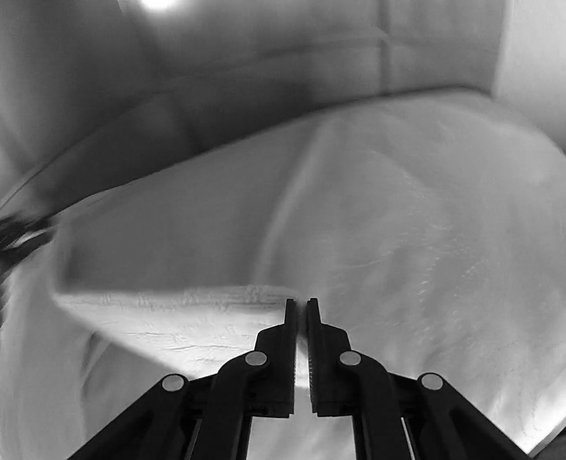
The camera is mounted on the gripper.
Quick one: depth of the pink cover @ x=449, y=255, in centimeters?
That's 23.1 cm.

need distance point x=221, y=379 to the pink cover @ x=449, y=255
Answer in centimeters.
Close to 25.2 cm.

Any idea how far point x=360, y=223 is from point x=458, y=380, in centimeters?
It's about 18.8 cm.

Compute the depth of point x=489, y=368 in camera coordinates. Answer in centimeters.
The depth is 15.7 cm.

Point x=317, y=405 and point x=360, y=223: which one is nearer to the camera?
Point x=317, y=405.

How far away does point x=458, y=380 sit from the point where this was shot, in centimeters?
Approximately 16.1 cm.

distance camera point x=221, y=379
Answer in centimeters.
Approximately 6.1 cm.

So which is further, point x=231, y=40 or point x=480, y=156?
Point x=231, y=40 is the farther one.

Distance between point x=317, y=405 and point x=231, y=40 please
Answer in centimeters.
The distance is about 47.0 cm.

